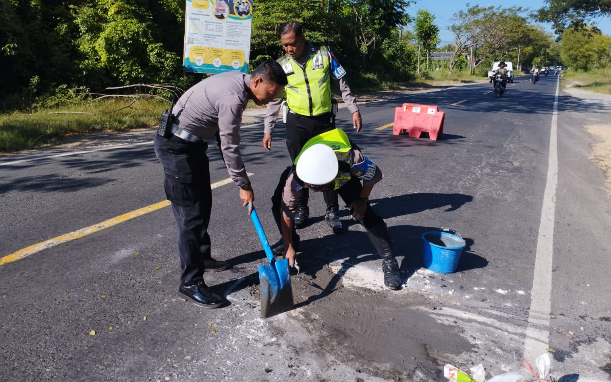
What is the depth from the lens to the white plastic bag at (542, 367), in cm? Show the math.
Edge pixels: (543, 353), (543, 379)
True span across the line of sight ≈ 13.5 cm
Span in the image = 379 − 353 = 26 px
Focal length ≈ 470 px
Depth = focal length × true span / span in the image = 470 × 13.5 / 26 = 244.0 cm
